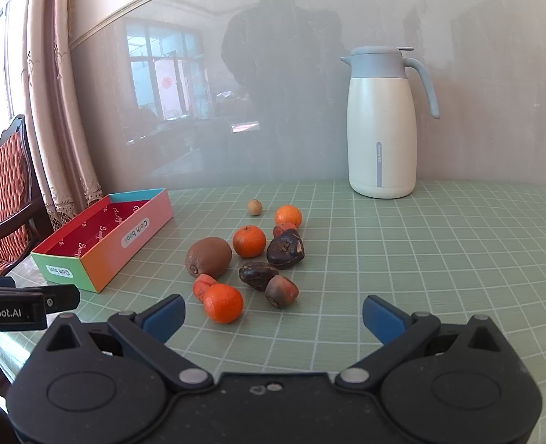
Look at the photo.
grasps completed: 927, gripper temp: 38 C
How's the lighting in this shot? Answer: Bright, soft daylight
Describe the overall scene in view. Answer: A table with a green checked surface holds a loose group of orange, brown and dark purple fruit-like items. A white jug with a grey-blue handle stands at the back, and an open pink and green box with a red inside sits on the left. Black gripper fingers with blue pads show along the bottom edge, and there's a curtain and part of a chair at the far left.
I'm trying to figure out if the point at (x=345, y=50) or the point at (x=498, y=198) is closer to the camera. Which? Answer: the point at (x=498, y=198)
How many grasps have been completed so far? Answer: 927 grasps have been completed.
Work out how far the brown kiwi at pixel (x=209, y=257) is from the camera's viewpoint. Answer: 29.8 cm
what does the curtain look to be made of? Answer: Fabric
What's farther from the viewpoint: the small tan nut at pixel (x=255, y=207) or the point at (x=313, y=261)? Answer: the small tan nut at pixel (x=255, y=207)
